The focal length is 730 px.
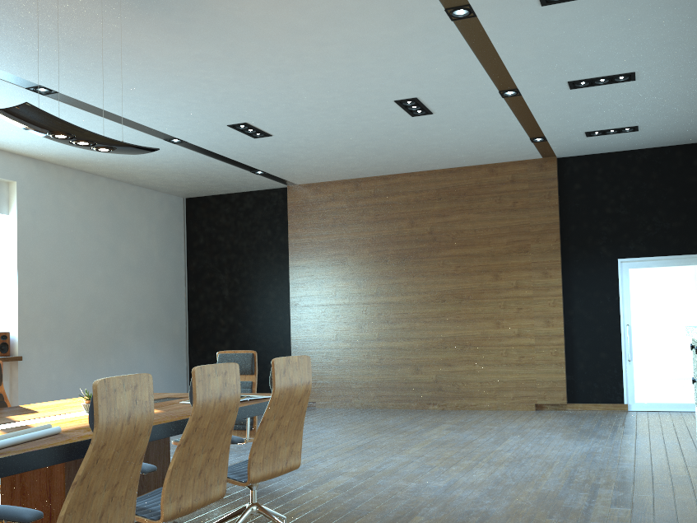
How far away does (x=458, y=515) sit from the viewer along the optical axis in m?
4.82

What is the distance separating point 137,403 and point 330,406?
9.02 meters

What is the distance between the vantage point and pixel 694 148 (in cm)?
1006

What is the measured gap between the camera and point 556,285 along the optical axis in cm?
1054

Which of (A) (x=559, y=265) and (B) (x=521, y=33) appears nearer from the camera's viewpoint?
(B) (x=521, y=33)

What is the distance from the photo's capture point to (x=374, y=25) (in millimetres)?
5967

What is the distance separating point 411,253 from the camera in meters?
11.4

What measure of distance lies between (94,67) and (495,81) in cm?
384

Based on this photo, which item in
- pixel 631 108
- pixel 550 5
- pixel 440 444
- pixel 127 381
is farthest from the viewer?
pixel 631 108

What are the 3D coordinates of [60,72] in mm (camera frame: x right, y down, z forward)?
(-2643, -1733, 6883)

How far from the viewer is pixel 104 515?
2.86 metres

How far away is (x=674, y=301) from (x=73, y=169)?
8.78 meters

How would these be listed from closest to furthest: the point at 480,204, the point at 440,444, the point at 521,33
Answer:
the point at 521,33 < the point at 440,444 < the point at 480,204

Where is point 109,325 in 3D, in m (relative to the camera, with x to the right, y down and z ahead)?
(-3.65, 0.99, 11.25)

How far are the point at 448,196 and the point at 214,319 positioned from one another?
184 inches

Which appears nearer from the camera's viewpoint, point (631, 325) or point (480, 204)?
point (631, 325)

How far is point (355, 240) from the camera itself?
1182 centimetres

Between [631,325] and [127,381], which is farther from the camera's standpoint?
[631,325]

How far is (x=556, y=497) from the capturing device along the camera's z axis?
17.2 feet

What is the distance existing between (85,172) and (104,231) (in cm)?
91

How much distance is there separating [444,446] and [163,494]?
4.70m

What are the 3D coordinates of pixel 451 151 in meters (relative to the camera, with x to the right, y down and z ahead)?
(1.45, -1.53, 10.27)

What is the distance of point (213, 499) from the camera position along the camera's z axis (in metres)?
3.78
